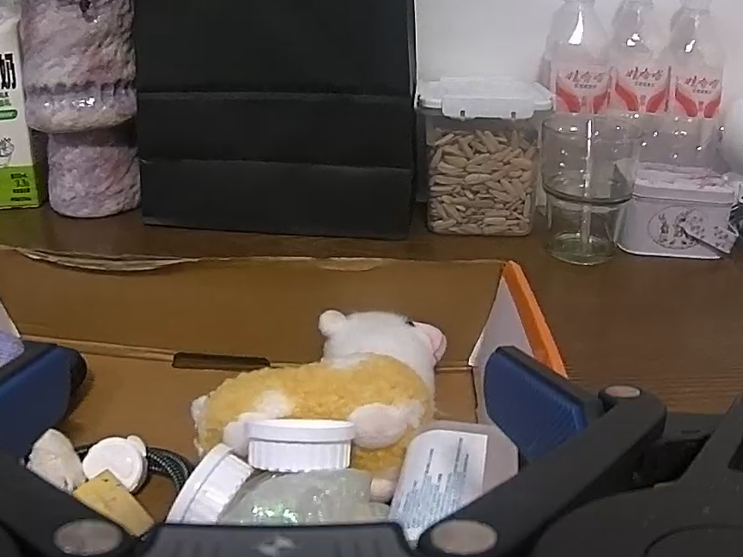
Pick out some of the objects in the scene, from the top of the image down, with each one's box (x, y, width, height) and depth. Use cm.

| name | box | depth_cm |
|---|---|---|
| clear snack container | [417, 77, 135, 159] | 52.2 |
| clear glass cup | [541, 113, 98, 152] | 50.1 |
| yellow plush toy | [192, 310, 253, 190] | 26.1 |
| white bottle cap | [247, 419, 108, 54] | 21.2 |
| white bottle cap | [82, 437, 66, 56] | 26.7 |
| white bottle cap | [167, 444, 86, 80] | 21.3 |

